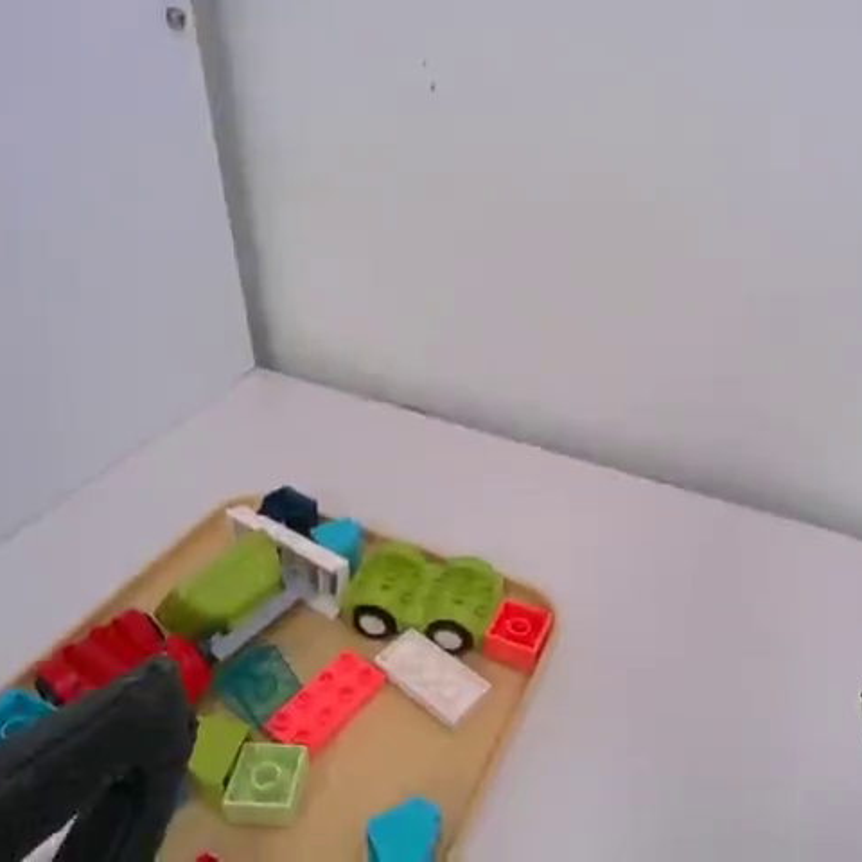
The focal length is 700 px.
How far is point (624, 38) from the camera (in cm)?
46.1
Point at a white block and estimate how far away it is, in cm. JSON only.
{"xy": [433, 677], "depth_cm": 40.5}
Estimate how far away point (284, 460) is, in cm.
58.8
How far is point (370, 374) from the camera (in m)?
0.692
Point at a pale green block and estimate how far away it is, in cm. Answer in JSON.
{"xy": [266, 785], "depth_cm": 34.3}
